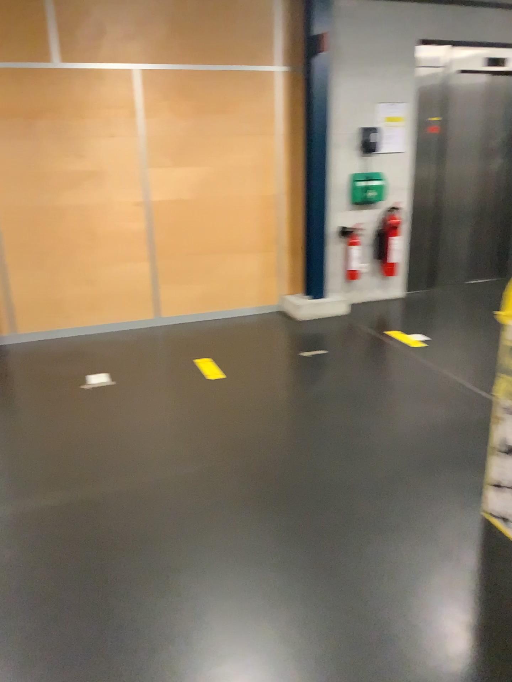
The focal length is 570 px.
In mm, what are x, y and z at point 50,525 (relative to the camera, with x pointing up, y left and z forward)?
(-784, 836, 2322)

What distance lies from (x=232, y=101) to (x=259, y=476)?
3.26 metres

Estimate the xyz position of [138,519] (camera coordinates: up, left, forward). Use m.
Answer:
(-0.77, 0.48, 2.34)

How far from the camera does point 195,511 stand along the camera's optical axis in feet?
7.84

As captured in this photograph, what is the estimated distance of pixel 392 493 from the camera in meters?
2.47

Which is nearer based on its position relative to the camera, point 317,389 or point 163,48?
point 317,389

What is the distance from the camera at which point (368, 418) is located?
316 cm

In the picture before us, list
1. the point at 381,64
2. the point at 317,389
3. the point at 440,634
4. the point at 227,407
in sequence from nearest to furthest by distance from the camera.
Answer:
the point at 440,634
the point at 227,407
the point at 317,389
the point at 381,64

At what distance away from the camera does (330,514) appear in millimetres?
2342

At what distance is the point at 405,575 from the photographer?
1995 millimetres

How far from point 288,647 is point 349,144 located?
3923 millimetres

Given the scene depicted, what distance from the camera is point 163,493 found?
8.29ft

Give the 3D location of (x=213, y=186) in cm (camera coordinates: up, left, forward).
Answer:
(124, 35, 477)

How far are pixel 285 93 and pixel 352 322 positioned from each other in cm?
197

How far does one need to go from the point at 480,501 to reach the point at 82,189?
361cm

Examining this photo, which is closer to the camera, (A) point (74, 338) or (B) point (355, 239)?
(A) point (74, 338)

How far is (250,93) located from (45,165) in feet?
5.69

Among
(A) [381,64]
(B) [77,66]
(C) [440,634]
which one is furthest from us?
(A) [381,64]

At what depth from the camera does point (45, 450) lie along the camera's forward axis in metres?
2.90

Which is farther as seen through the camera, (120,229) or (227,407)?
(120,229)

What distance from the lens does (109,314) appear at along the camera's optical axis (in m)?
4.80

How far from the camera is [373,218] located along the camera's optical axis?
4898mm

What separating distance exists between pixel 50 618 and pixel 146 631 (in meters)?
0.33
